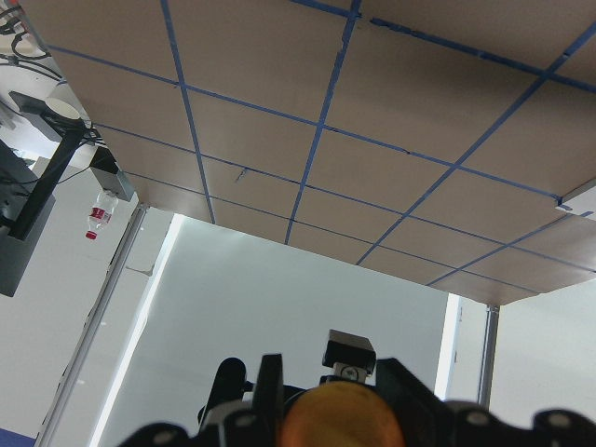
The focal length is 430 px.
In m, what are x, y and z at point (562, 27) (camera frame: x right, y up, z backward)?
(0.274, 0.205, -0.448)

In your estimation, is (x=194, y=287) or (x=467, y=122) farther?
(x=194, y=287)

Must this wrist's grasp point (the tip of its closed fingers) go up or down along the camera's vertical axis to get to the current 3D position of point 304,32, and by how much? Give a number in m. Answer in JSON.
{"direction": "up", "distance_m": 0.299}

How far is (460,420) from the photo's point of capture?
10.8cm

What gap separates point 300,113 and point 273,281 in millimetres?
1783

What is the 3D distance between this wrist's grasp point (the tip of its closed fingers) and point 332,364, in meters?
0.116

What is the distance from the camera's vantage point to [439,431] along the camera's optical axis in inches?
4.16

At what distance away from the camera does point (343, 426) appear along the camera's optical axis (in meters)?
0.127

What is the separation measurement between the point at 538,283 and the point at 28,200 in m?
1.323

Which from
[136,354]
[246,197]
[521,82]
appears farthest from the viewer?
[136,354]

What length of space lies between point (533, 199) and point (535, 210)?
0.048 meters

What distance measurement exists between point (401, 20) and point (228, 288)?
205.8 cm

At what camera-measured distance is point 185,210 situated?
1.342 m

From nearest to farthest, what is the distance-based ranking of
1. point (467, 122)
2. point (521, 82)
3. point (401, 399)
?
1. point (401, 399)
2. point (521, 82)
3. point (467, 122)

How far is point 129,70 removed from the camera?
72.1cm

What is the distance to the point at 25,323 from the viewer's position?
7.600ft

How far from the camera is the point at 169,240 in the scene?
2.432 metres

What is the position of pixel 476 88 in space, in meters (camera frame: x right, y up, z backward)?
(0.228, 0.174, -0.560)

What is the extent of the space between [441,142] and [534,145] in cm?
13.0

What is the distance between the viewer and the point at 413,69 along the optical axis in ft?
1.826

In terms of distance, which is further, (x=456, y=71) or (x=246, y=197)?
(x=246, y=197)

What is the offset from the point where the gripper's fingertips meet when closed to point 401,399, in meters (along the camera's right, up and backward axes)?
(0.018, 0.006, 0.032)

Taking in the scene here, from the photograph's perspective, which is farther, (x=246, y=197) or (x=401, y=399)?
(x=246, y=197)

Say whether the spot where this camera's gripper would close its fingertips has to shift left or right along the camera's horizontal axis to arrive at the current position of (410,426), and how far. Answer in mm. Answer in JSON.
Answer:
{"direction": "right", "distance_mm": 19}

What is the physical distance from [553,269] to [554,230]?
22.7 centimetres

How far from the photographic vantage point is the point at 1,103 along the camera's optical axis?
1136mm

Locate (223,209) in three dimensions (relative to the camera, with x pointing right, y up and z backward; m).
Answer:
(-0.220, 0.041, -1.237)
